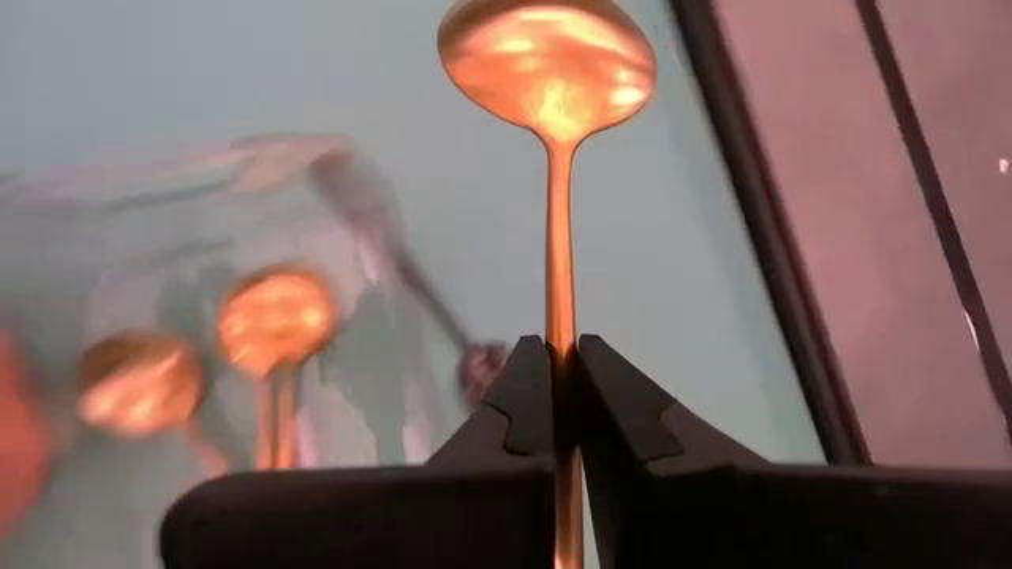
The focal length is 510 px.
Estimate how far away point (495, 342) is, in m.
0.299
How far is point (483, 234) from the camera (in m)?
0.303
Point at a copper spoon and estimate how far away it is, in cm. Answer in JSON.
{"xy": [549, 60], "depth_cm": 10.5}
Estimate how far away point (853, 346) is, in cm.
41.2
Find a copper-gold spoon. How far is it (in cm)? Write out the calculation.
Position in the image: (138, 370)
Endpoints: (145, 436), (182, 340)
Apparent size = sqrt((182 - 145)^2 + (436 - 340)^2) = 103 px
True size: about 5.0 cm
Depth = focal length * true size / apparent size = 510 * 5.0 / 103 = 24.8 cm
